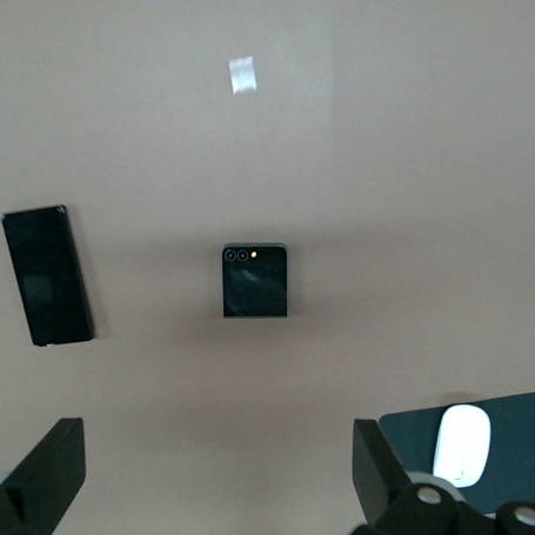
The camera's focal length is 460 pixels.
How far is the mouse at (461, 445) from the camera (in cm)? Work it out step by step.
Physical size: about 6.4 cm
Edge pixels: (436, 442), (488, 449)
Apparent size = sqrt((488 - 436)^2 + (449 - 442)^2) = 52 px
Depth = focal length * physical size / apparent size = 460 * 6.4 / 52 = 56.6 cm
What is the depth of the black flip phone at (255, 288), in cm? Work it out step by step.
Physical size: about 8.0 cm
Edge pixels: (255, 246), (255, 316)
Apparent size = 316 - 246 = 70 px
Depth = focal length * physical size / apparent size = 460 * 8.0 / 70 = 52.6 cm
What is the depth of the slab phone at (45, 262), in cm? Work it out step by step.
Physical size: about 15.6 cm
Edge pixels: (32, 209), (66, 343)
Apparent size = sqrt((66 - 32)^2 + (343 - 209)^2) = 138 px
Depth = focal length * physical size / apparent size = 460 * 15.6 / 138 = 52.0 cm
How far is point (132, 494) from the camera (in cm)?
57.8
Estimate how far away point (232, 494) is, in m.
0.576
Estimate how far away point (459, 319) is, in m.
0.517
